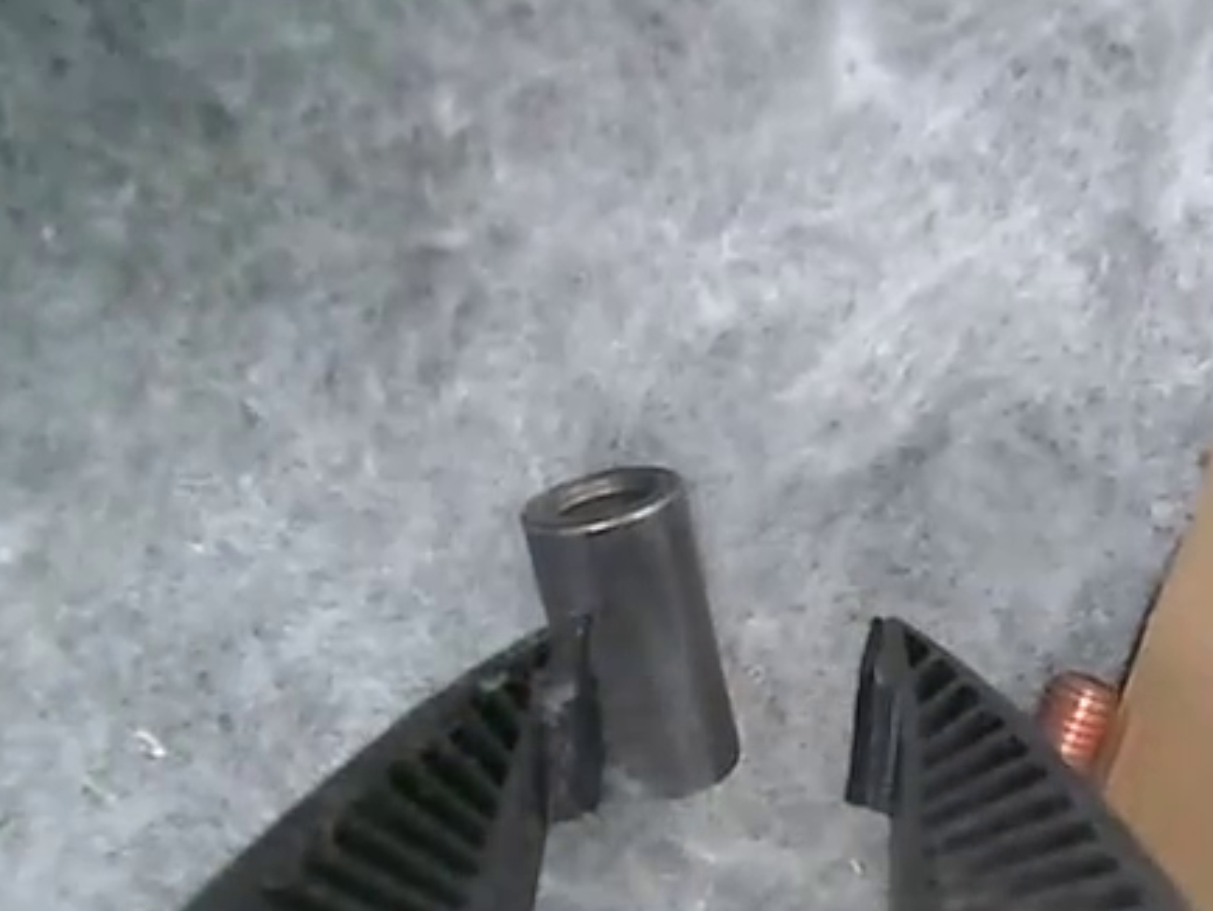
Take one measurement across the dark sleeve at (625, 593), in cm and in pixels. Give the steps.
Physical size ≈ 3.9 cm
Edge pixels: (595, 472), (676, 795)
Apparent size = sqrt((676 - 595)^2 + (795 - 472)^2) = 333 px
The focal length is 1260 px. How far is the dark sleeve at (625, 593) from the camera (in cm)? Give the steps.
Depth = focal length * physical size / apparent size = 1260 * 3.9 / 333 = 14.8 cm
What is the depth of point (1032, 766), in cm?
10.7
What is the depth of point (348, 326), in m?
0.134
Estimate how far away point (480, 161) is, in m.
0.135
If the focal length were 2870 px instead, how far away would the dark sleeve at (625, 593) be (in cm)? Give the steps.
Depth = focal length * physical size / apparent size = 2870 * 3.9 / 333 = 33.6 cm
